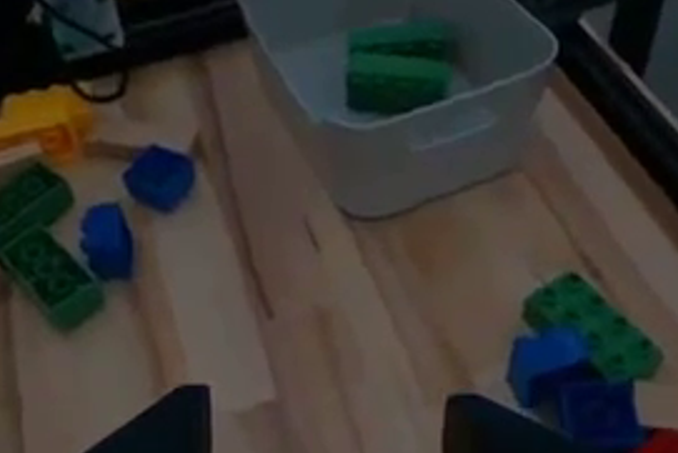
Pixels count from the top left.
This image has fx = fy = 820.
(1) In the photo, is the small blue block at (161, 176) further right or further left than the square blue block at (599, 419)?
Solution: left
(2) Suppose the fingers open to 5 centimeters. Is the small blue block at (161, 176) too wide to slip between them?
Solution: no
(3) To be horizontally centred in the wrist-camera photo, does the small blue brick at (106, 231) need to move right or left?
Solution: right
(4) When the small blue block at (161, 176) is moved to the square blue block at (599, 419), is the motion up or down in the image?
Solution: down
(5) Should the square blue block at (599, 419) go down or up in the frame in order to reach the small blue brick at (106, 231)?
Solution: up
